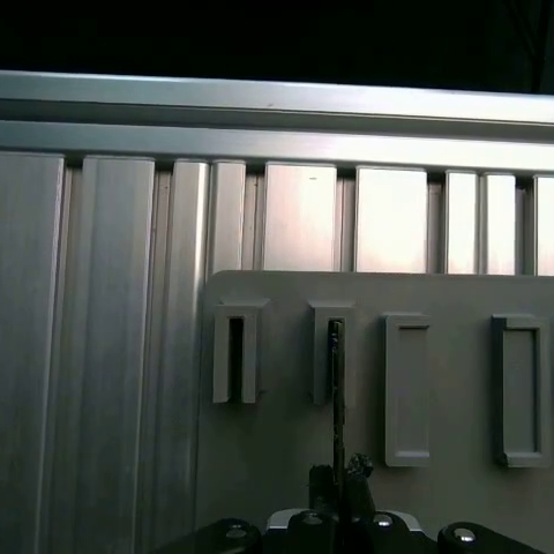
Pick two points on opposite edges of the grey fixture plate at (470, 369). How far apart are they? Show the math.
True size ≈ 10.5 cm
Edge pixels: (432, 531), (437, 276)
Size in pixels = √((437 - 432)² + (531 - 276)²) = 255 px
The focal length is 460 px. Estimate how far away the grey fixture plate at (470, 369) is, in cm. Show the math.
Depth = focal length · true size / size in pixels = 460 · 10.5 / 255 = 18.9 cm
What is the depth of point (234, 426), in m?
0.186
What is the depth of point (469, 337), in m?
0.189
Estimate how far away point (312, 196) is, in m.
0.197
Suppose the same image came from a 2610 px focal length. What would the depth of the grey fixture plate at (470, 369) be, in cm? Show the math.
Depth = focal length · true size / size in pixels = 2610 · 10.5 / 255 = 107.5 cm
